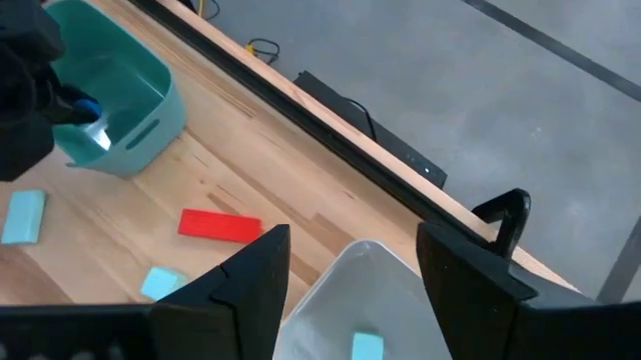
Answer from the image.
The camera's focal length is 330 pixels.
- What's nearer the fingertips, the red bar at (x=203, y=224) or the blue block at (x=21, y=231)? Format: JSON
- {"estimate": "red bar"}
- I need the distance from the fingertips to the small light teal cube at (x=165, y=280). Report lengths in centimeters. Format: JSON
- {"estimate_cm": 30.2}
